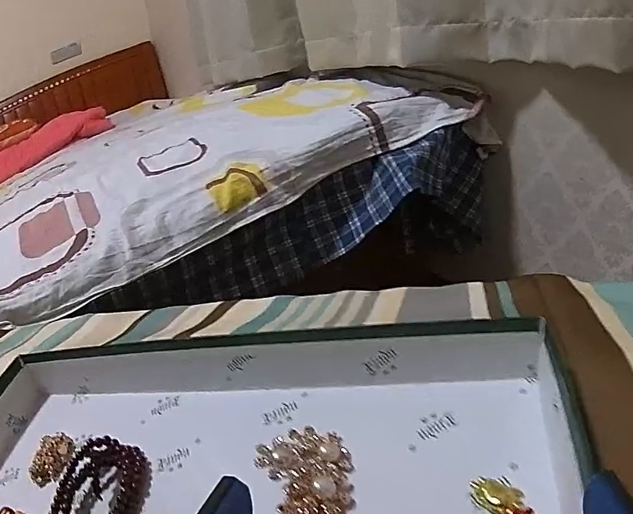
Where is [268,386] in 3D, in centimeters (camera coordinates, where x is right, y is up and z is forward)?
(-2.6, -6.6, 23.9)

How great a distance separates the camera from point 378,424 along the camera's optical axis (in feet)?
0.661

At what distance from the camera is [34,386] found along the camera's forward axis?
286 mm

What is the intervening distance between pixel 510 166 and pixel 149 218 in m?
0.615

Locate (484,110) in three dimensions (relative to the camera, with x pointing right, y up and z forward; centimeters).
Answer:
(28.5, 27.5, 79.5)

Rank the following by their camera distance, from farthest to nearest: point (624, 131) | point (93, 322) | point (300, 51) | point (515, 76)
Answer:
point (300, 51) → point (515, 76) → point (624, 131) → point (93, 322)

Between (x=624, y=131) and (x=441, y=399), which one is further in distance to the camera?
(x=624, y=131)

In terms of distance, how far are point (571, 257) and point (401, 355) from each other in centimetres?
69.6

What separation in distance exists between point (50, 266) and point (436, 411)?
1.792ft

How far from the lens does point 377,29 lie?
0.821 meters

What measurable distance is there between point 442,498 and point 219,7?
54.61 inches

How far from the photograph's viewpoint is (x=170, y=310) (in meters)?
0.408

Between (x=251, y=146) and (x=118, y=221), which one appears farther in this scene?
(x=251, y=146)

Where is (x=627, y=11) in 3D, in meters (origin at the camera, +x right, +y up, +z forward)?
(0.350, 0.331, 0.441)

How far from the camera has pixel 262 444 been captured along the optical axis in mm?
207

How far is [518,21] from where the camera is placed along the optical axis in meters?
0.640

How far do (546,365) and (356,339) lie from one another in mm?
86

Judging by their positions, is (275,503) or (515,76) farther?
(515,76)

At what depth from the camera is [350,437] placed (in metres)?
0.198

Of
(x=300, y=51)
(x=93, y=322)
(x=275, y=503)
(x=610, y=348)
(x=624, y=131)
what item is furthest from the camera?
(x=300, y=51)

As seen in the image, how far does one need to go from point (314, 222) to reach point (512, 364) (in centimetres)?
54.2

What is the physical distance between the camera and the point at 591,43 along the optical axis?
49.9cm

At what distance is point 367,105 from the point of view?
766mm
